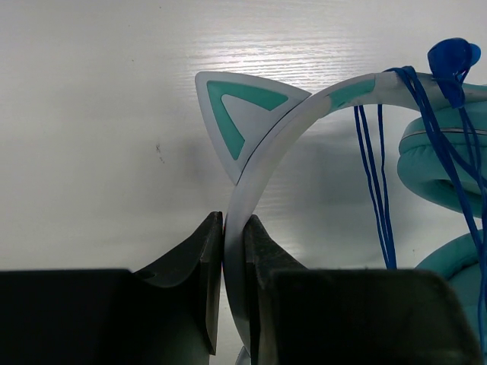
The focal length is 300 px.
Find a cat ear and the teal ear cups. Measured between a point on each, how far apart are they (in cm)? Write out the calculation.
Cat ear: pixel (240, 114), depth ≈ 13.0 cm
Teal ear cups: pixel (422, 161), depth ≈ 13.6 cm
Difference in the image plane ≈ 8.6 cm
Depth difference = 13.6 - 13.0 = 0.6 cm
Straight-line distance = √(difference in the image plane² + depth difference²) = √(8.6² + 0.6²) = 8.6 cm
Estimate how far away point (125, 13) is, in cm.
19.0
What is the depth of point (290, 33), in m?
0.21
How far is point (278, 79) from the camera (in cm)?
21.0
